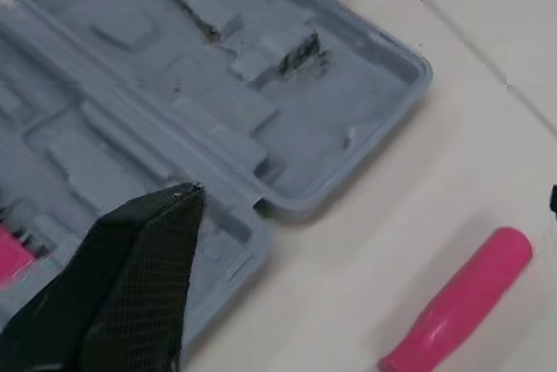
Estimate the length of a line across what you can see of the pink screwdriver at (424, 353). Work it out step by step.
Real size ~ 1.6 cm
Opposite edges: (405, 336), (437, 365)
Size in the image = sqrt((437 - 405)**2 + (365 - 336)**2) = 43 px
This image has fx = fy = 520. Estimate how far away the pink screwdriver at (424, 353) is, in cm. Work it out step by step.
Depth = focal length * real size / size in the image = 520 * 1.6 / 43 = 19.3 cm
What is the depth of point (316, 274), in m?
0.219
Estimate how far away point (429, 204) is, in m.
0.247
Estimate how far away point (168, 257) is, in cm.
8.2
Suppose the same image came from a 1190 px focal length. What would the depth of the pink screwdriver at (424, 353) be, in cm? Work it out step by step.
Depth = focal length * real size / size in the image = 1190 * 1.6 / 43 = 44.3 cm
